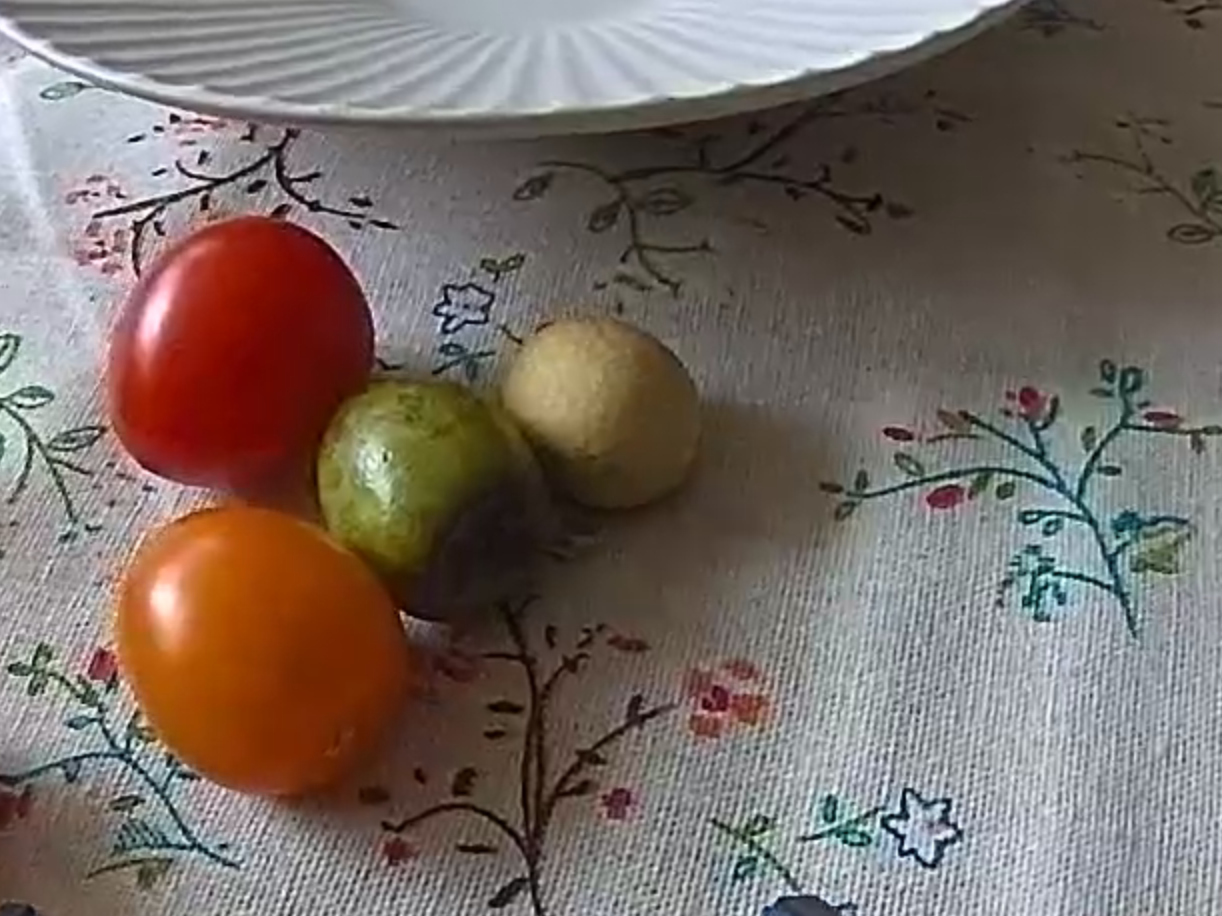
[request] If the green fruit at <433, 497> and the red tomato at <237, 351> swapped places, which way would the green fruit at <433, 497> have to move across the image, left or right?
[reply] Left
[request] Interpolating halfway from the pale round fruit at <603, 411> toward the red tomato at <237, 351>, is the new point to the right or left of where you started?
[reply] Left
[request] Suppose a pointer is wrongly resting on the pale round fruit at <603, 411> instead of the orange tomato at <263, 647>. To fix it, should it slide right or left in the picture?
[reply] Left
